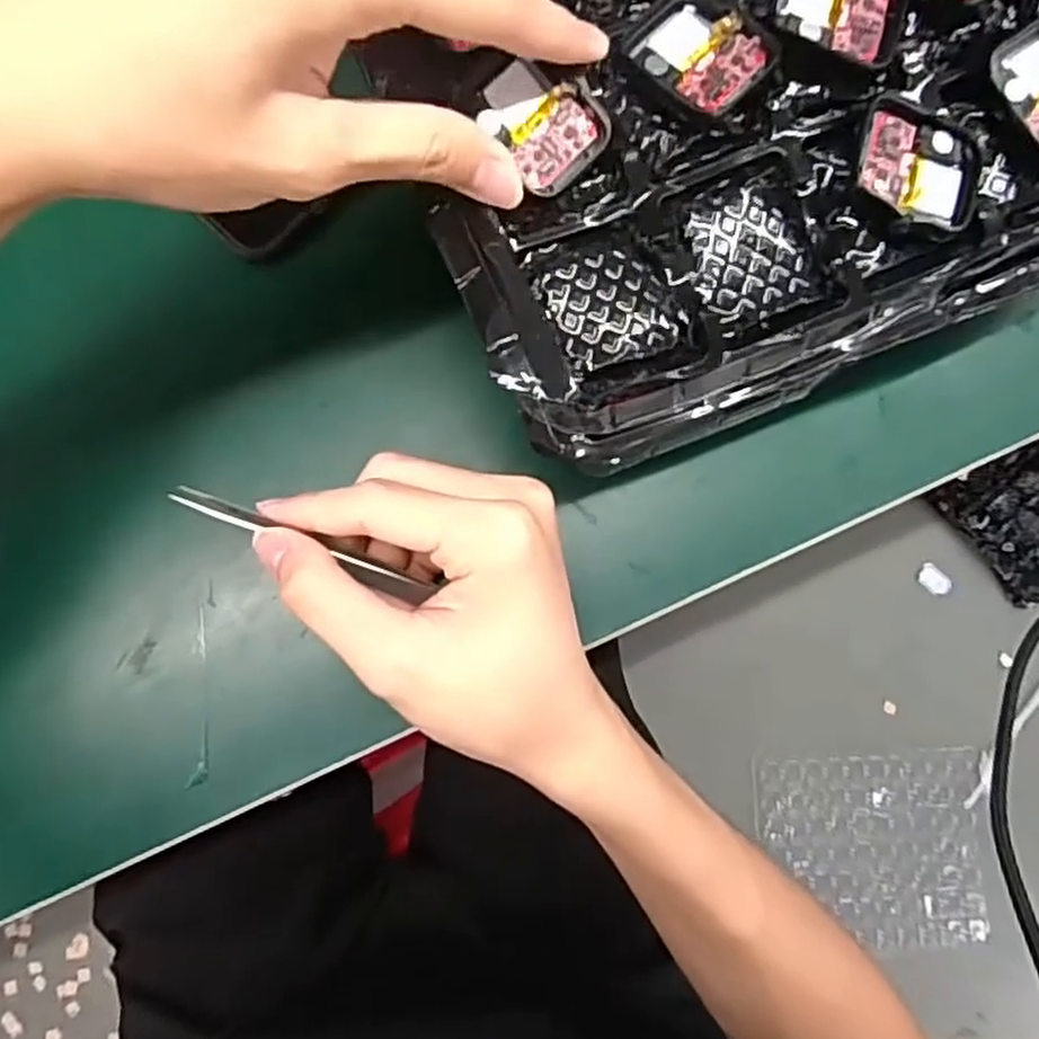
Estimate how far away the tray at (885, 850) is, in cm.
100.7
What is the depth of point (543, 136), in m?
0.239
